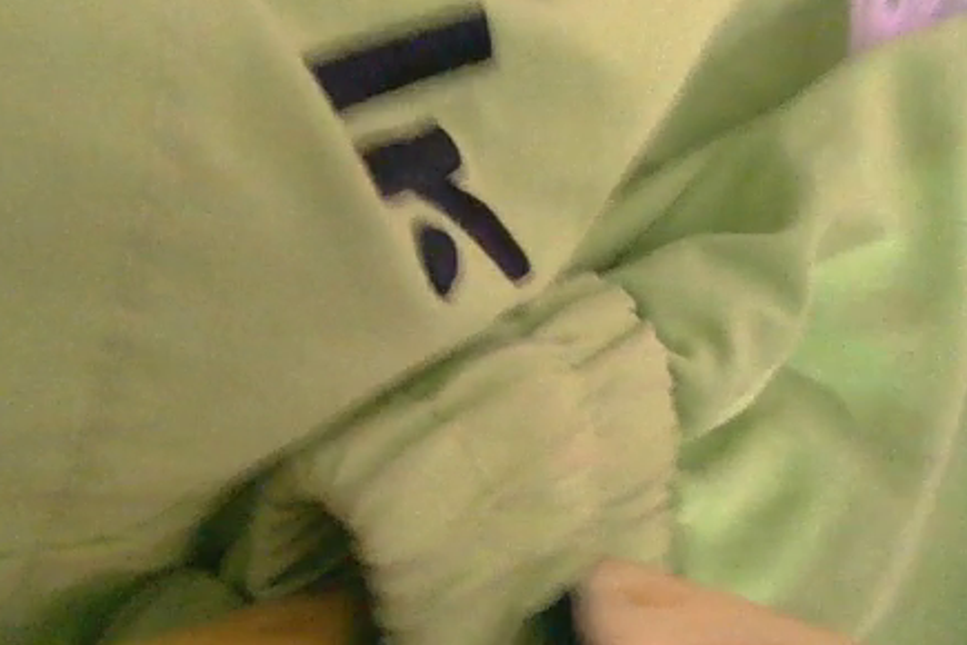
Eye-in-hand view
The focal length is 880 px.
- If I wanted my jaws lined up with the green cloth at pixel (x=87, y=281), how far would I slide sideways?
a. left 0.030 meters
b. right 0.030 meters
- a.
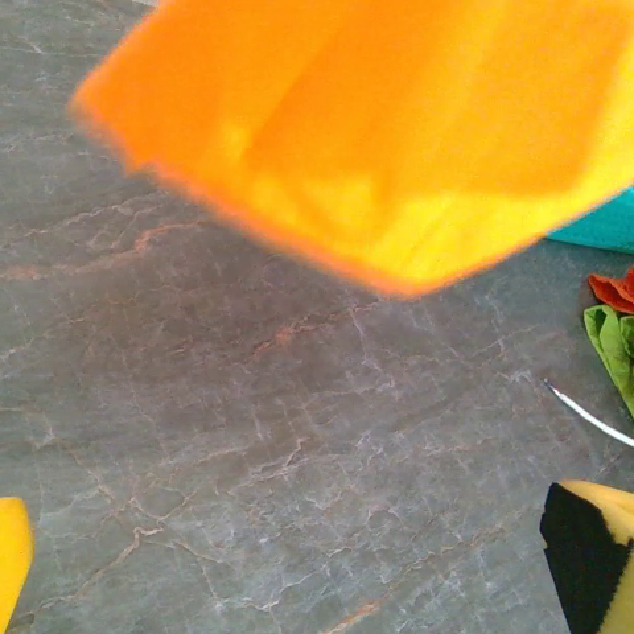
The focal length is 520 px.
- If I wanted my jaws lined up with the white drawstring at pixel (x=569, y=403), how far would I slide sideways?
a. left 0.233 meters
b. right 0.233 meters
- b.
